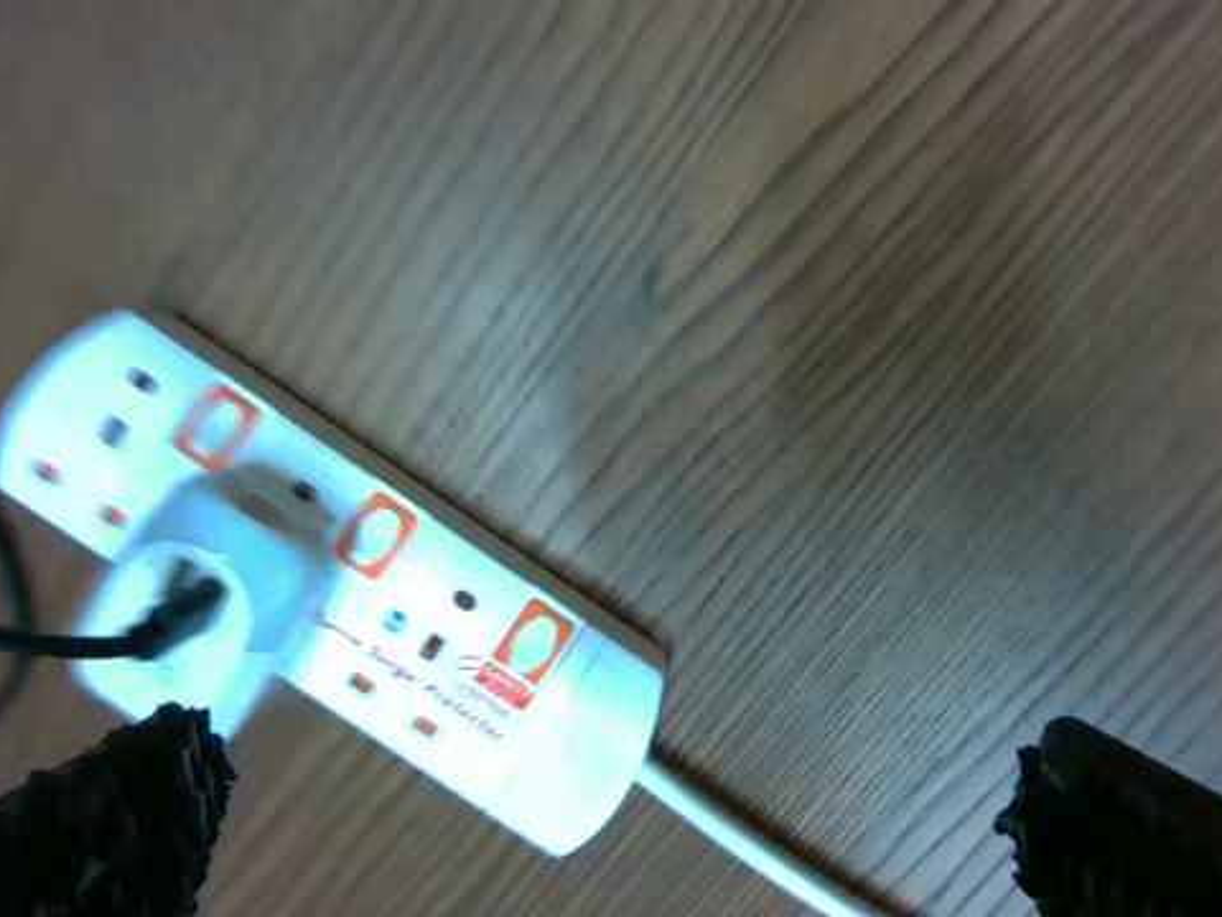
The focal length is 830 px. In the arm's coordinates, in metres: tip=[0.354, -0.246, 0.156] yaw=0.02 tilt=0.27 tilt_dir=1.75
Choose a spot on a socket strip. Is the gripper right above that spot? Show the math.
Socket strip: at (479, 671)
Going straight down, the gripper lands at: (660, 485)
Error right in the image ≈ -0.050 m
Error up in the image ≈ -0.049 m
Image right, in the arm's axes = (cos(yaw), sin(yaw)) = (cos(0.02), sin(0.02)) = (1.000, 0.020)
Image up, in the arm's axes = (-sin(yaw), cos(yaw)) = (-0.020, 1.000)
Move = error right * image right + error up * image up = -0.050 * (1.000, 0.020) + (-0.049) * (-0.020, 1.000) = (-0.049, -0.050) m
Target = tip + move = (0.354, -0.246) + (-0.049, -0.050) = (0.305, -0.296) m
Length of the move = sqrt((-0.049)^2 + (-0.050)^2) = 0.070 m
Lined up (within 0.02 m)? 0.070 >= 0.02, so no
